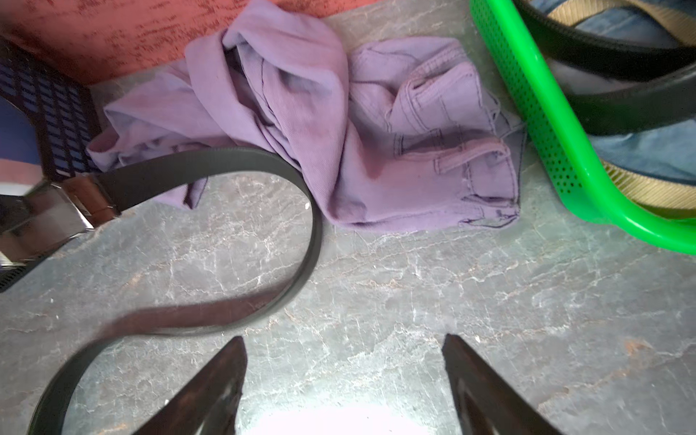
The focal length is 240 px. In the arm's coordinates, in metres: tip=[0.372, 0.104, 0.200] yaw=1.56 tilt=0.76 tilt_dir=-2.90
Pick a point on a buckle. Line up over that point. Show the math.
Buckle: pixel (63, 210)
Spot straight below the gripper: (383, 310)
Offset right in the image ≈ -0.236 m
Offset up in the image ≈ 0.076 m
Image right, in the arm's axes = (cos(yaw), sin(yaw)) = (cos(1.56), sin(1.56)) = (0.011, 1.000)
Image up, in the arm's axes = (-sin(yaw), cos(yaw)) = (-1.000, 0.011)
Move = offset right * image right + offset up * image up = -0.236 * (0.011, 1.000) + 0.076 * (-1.000, 0.011) = (-0.079, -0.235) m
Goal = tip + move = (0.372, 0.104) + (-0.079, -0.235) = (0.293, -0.131) m
Distance to move = sqrt((-0.079)^2 + (-0.235)^2) = 0.248 m
Lined up before moving (within 0.02 m)? 0.248 >= 0.02, so no
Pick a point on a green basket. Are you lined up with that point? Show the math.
Green basket: pixel (588, 192)
Spot straight below the gripper: (383, 310)
Offset right in the image ≈ 0.156 m
Offset up in the image ≈ 0.086 m
Image right, in the arm's axes = (cos(yaw), sin(yaw)) = (cos(1.56), sin(1.56)) = (0.011, 1.000)
Image up, in the arm's axes = (-sin(yaw), cos(yaw)) = (-1.000, 0.011)
Move = offset right * image right + offset up * image up = 0.156 * (0.011, 1.000) + 0.086 * (-1.000, 0.011) = (-0.084, 0.157) m
Goal = tip + move = (0.372, 0.104) + (-0.084, 0.157) = (0.288, 0.261) m
Distance to move = sqrt((-0.084)^2 + 0.157^2) = 0.178 m
Lined up (within 0.02 m)? 0.178 >= 0.02, so no
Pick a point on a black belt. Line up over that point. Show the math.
Black belt: pixel (627, 104)
Spot straight below the gripper: (383, 310)
Offset right in the image ≈ 0.176 m
Offset up in the image ≈ 0.134 m
Image right, in the arm's axes = (cos(yaw), sin(yaw)) = (cos(1.56), sin(1.56)) = (0.011, 1.000)
Image up, in the arm's axes = (-sin(yaw), cos(yaw)) = (-1.000, 0.011)
Move = offset right * image right + offset up * image up = 0.176 * (0.011, 1.000) + 0.134 * (-1.000, 0.011) = (-0.132, 0.177) m
Goal = tip + move = (0.372, 0.104) + (-0.132, 0.177) = (0.240, 0.281) m
Distance to move = sqrt((-0.132)^2 + 0.177^2) = 0.221 m
Lined up before moving (within 0.02 m)? 0.221 >= 0.02, so no
